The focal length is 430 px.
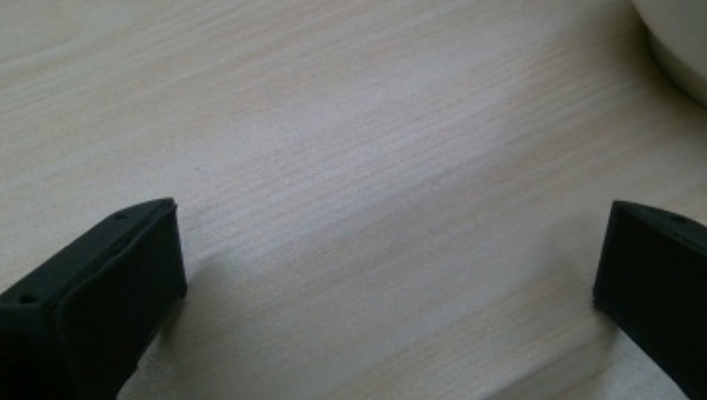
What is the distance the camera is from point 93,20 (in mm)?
134

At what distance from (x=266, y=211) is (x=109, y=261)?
0.145ft

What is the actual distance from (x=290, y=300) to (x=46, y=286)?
4.9cm

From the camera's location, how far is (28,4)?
0.14m

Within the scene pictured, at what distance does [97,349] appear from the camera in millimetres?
63

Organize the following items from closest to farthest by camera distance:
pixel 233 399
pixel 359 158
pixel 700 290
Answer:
pixel 700 290 → pixel 233 399 → pixel 359 158

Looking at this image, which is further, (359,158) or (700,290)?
(359,158)

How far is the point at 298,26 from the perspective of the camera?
0.13m

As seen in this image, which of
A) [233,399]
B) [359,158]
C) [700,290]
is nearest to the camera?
[700,290]

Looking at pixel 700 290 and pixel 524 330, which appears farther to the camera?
pixel 524 330

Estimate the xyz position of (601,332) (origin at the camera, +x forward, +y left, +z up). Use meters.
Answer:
(0.095, -0.055, -0.029)

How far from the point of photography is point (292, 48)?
0.13m

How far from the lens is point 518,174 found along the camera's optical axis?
11.1 centimetres

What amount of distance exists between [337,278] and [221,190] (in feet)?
0.12

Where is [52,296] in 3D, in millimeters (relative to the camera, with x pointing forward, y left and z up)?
(57, 40, -13)

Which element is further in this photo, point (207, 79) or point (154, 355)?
point (207, 79)

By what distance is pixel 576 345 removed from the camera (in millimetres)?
93

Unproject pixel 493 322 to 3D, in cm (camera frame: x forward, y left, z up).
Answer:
(9.5, -3.1, -2.7)

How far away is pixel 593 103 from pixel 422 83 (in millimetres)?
49

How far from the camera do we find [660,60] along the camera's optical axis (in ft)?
0.41

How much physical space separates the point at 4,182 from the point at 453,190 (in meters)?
0.12

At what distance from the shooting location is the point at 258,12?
13.6 cm
